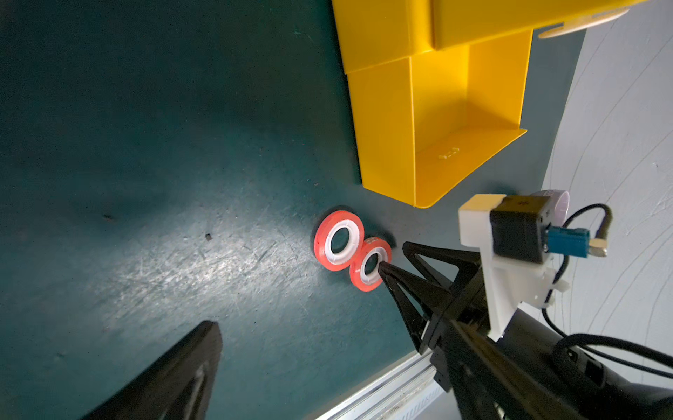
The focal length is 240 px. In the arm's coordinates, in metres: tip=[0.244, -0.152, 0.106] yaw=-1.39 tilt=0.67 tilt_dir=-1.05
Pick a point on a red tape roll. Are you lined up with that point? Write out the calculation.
Red tape roll: at (375, 245)
Where the gripper would land if it went straight down: (255, 250)
Gap right in the image: about 0.115 m
Gap up in the image: about -0.025 m, after correcting for the viewing angle (in raw pixels, the point is above the landing spot)
Image right, in the arm's axes = (cos(yaw), sin(yaw)) = (cos(-1.39), sin(-1.39)) = (0.180, -0.984)
Image up, in the arm's axes = (-sin(yaw), cos(yaw)) = (0.984, 0.180)
Move = gap right * image right + gap up * image up = 0.115 * (0.180, -0.984) + (-0.025) * (0.984, 0.180) = (-0.004, -0.118) m
Goal = tip + move = (0.244, -0.152) + (-0.004, -0.118) = (0.240, -0.270) m
Distance to move = sqrt((-0.004)^2 + (-0.118)^2) = 0.118 m
Lined up (within 0.02 m)? 0.118 >= 0.02, so no
